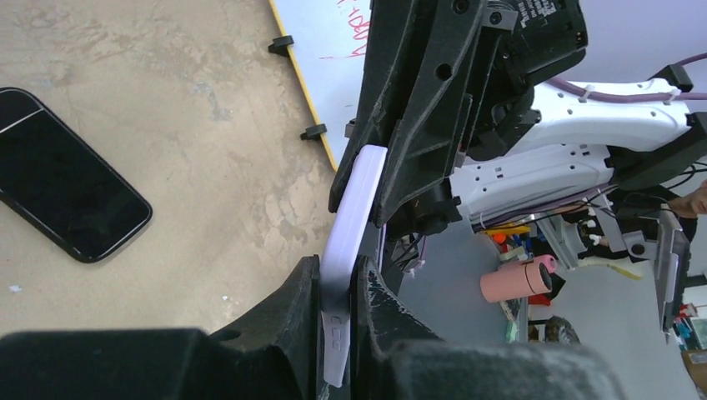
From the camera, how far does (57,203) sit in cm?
28.9

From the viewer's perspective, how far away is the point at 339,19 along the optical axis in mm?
560

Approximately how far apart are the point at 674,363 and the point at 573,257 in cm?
154.3

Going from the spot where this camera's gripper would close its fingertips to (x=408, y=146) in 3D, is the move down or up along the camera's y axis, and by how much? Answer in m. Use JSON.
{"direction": "up", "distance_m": 0.051}

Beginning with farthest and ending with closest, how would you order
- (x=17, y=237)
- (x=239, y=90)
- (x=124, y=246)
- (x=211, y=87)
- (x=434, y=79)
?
(x=239, y=90) → (x=211, y=87) → (x=124, y=246) → (x=17, y=237) → (x=434, y=79)

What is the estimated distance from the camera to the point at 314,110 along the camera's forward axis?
0.553m

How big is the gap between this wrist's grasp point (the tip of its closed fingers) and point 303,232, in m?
0.347

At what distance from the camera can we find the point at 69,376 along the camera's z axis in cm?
3.1

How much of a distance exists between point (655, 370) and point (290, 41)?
9.226ft

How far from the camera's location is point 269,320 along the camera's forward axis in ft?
0.267

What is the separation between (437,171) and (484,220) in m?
0.704

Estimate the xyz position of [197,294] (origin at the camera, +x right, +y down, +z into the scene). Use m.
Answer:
(-0.163, 0.092, 0.358)

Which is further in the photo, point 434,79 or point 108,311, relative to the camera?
point 108,311

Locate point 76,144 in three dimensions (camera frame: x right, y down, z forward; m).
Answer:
(-0.250, -0.052, 0.313)

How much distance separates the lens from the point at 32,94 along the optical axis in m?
0.312

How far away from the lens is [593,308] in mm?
2527

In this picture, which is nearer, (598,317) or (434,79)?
(434,79)

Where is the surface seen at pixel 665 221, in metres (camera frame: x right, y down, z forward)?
(0.580, 0.034, 0.669)

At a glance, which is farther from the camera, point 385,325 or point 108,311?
point 108,311

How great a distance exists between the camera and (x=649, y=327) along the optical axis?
2297mm

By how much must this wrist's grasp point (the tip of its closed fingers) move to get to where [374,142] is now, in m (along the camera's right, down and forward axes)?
(0.015, -0.054, 0.024)

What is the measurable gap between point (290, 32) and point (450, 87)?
45.5 centimetres

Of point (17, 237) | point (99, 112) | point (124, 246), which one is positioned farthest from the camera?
point (99, 112)

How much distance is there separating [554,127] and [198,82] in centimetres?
40.7

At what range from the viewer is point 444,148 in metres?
0.205

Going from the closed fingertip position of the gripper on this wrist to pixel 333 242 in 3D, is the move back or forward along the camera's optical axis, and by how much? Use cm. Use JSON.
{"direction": "back", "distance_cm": 2.1}
